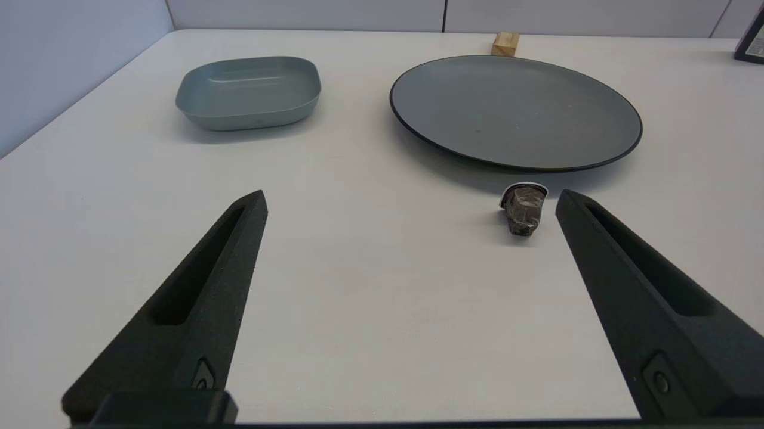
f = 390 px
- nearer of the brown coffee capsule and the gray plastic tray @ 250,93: The brown coffee capsule.
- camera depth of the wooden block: 491 mm.
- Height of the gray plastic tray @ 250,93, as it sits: 23 mm.
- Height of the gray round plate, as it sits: 21 mm.
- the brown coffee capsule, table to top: 29 mm.
